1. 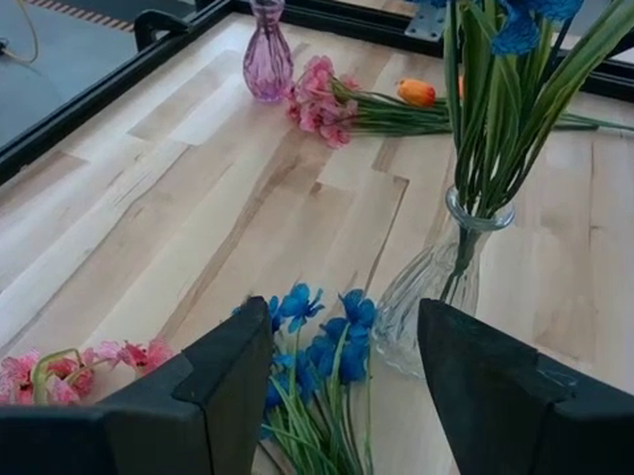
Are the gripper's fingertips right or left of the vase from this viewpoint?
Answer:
left
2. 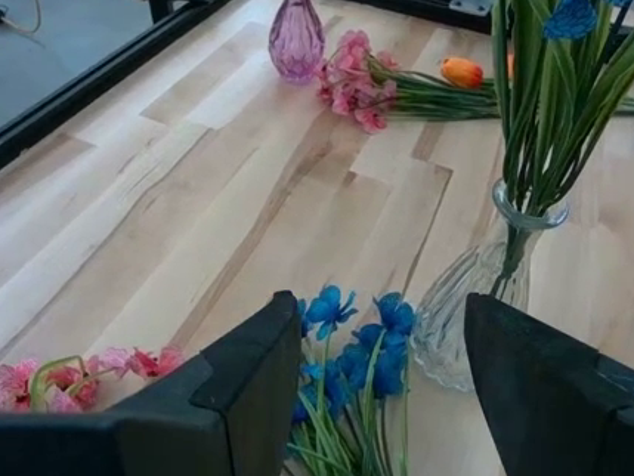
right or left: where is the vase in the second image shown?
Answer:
right
